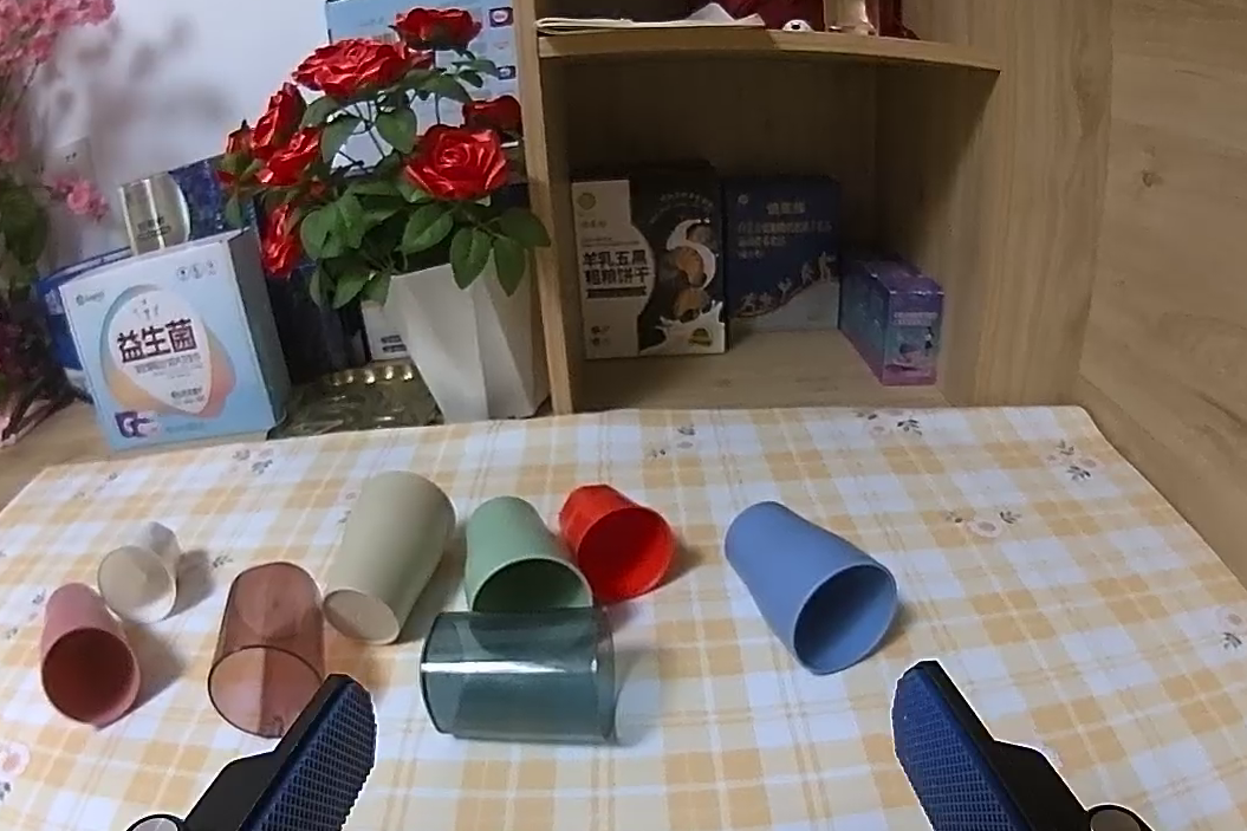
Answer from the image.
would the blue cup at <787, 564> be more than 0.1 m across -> no
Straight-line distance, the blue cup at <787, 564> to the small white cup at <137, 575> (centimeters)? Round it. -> 46
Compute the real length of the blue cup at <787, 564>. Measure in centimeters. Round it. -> 12
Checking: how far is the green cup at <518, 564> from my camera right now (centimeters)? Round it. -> 44
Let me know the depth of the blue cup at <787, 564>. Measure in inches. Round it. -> 16
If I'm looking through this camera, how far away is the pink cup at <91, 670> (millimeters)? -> 391
